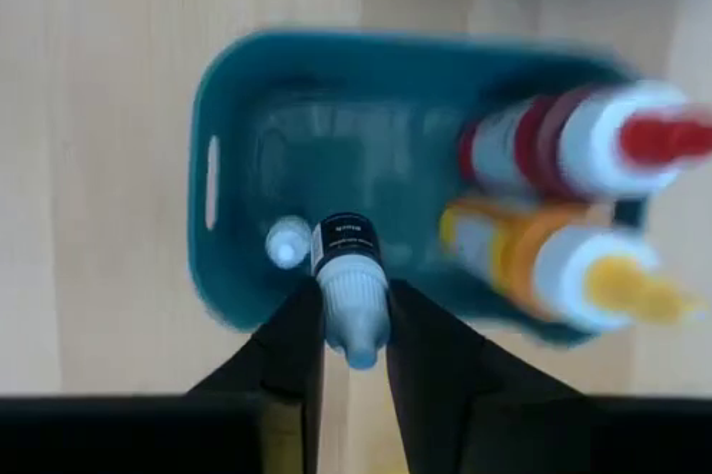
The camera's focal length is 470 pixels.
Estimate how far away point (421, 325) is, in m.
0.080
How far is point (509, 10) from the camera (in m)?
0.207
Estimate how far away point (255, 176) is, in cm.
21.3
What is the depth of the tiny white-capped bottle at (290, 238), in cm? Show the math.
Real span ≈ 2.1 cm
Edges: (277, 265), (300, 218)
Span in the image = √((300 − 277)² + (265 − 218)²) = 52 px
Depth = focal length × real span ÷ span in the image = 470 × 2.1 ÷ 52 = 19.0 cm
